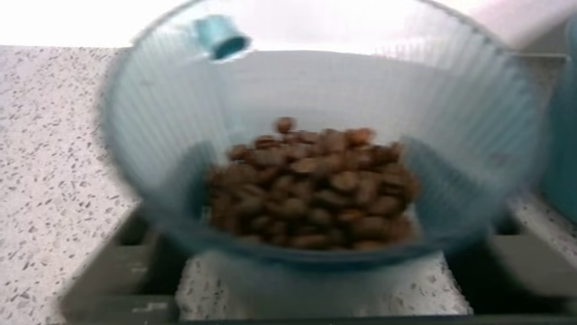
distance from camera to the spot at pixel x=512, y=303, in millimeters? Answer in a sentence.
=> The distance from the camera to the spot at pixel x=512, y=303 is 69 mm.
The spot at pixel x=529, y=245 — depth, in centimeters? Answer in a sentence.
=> The spot at pixel x=529, y=245 has a depth from the camera of 8 cm.
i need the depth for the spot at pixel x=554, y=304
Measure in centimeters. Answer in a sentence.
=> From the lens, the spot at pixel x=554, y=304 is about 6 cm away.
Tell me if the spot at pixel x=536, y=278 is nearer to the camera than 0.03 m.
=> No
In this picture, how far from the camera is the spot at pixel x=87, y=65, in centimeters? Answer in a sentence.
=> From the viewpoint of this photo, the spot at pixel x=87, y=65 is 25 cm away.
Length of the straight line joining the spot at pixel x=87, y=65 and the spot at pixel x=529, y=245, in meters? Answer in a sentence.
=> The distance of the spot at pixel x=87, y=65 from the spot at pixel x=529, y=245 is about 0.31 m.
